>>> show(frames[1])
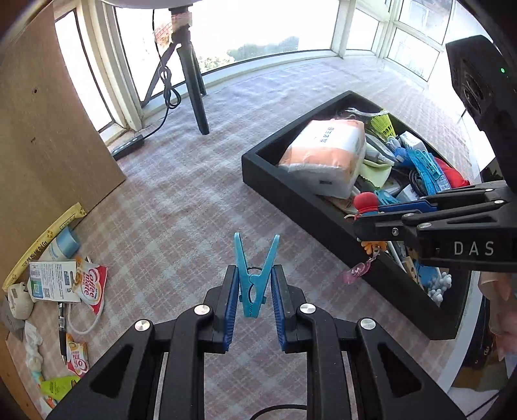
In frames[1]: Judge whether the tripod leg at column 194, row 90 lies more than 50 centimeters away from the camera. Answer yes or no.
No.
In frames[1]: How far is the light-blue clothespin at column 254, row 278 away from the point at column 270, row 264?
1.3 centimeters.
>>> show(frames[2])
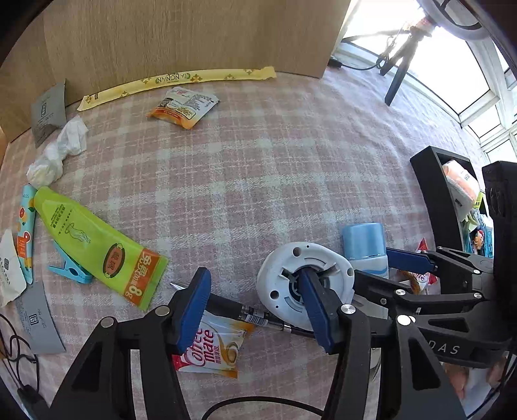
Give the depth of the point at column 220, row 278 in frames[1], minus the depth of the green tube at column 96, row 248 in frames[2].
7.9 centimeters.
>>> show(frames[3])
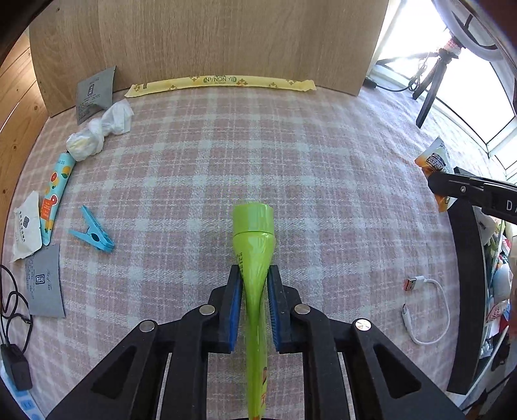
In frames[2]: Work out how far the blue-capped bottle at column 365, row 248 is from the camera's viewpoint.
14.3 centimeters.
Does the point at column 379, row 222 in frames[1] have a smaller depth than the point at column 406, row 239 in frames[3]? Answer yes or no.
Yes.
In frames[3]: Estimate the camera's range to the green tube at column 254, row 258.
10.5 centimeters.
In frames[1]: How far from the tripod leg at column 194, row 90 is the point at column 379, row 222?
30.0 centimeters.
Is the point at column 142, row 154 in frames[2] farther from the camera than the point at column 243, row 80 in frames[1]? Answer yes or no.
No.
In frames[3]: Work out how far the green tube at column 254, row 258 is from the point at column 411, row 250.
17.3 centimeters.
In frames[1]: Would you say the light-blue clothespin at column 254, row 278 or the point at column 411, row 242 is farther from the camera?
The light-blue clothespin at column 254, row 278.
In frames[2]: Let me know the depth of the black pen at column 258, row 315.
12.9 centimeters.
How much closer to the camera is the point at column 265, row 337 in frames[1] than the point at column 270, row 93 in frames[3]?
4.0 centimeters.
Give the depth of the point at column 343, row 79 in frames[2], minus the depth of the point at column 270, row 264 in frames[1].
13.2 centimeters.
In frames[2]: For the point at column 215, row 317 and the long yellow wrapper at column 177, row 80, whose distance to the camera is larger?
The long yellow wrapper at column 177, row 80.
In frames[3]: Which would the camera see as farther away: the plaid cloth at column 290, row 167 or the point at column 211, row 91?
The point at column 211, row 91.
